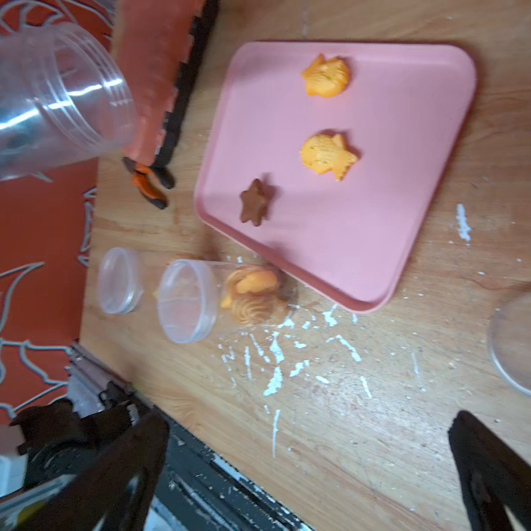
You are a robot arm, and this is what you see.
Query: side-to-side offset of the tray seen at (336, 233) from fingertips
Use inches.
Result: right: 1 inch
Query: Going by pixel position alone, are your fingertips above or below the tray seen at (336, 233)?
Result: below
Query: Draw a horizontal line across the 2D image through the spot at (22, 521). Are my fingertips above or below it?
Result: above
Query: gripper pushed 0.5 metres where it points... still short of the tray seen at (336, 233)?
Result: nope
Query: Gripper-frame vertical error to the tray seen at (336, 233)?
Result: down: 0.024 metres
